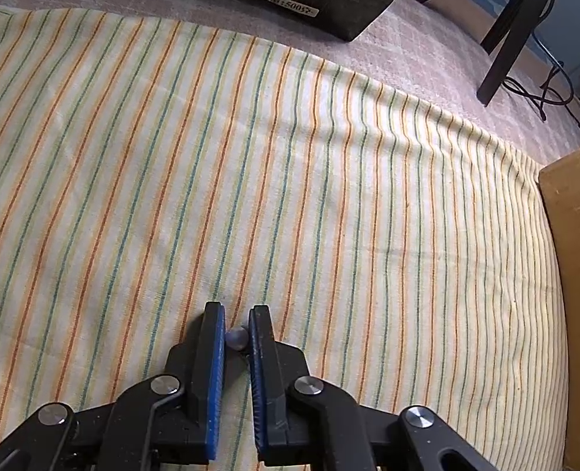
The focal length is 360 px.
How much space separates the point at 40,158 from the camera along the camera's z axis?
109 mm

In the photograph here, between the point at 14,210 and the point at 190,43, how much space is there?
0.365 feet

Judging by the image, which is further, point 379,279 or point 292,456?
point 379,279

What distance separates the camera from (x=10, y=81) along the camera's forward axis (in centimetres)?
10.9

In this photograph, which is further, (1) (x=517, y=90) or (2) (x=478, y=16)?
(2) (x=478, y=16)

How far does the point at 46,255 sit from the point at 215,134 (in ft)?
0.27

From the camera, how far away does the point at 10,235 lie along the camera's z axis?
0.10 meters

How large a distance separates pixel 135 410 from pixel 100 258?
0.06 metres

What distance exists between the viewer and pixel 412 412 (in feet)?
0.23

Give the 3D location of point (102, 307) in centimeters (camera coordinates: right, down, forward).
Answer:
(-6.1, 2.5, 10.7)

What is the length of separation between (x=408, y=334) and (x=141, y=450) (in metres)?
0.13

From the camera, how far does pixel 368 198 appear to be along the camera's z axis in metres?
0.17

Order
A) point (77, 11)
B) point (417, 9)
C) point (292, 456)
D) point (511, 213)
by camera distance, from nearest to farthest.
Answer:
point (292, 456) → point (77, 11) → point (511, 213) → point (417, 9)

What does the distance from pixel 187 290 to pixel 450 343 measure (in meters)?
0.13

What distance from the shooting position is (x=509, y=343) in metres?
0.18

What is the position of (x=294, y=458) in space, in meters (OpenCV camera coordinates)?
(0.003, 0.048, 0.067)

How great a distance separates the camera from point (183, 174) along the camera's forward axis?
0.13 metres

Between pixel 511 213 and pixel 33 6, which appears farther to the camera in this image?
pixel 511 213

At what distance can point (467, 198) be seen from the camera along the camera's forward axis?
0.20m

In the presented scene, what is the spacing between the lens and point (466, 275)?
0.595ft

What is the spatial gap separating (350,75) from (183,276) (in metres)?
0.14

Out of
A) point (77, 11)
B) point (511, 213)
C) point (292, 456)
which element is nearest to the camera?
point (292, 456)

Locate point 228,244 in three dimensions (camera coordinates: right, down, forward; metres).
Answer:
(-0.022, 0.003, 0.132)
